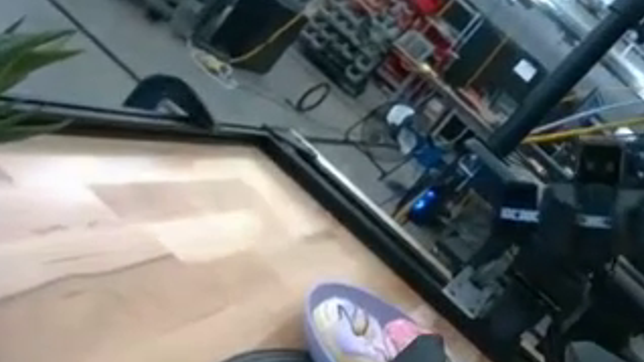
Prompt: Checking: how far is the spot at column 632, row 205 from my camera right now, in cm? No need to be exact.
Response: 55 centimeters.

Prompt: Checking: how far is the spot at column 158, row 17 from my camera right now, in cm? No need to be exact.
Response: 370 centimeters.

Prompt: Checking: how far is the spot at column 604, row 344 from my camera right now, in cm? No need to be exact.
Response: 92 centimeters.

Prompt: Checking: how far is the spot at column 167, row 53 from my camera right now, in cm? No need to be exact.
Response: 326 centimeters.

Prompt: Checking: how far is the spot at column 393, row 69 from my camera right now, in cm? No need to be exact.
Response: 448 centimeters.

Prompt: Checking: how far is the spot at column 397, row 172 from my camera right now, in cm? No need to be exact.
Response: 372 centimeters.

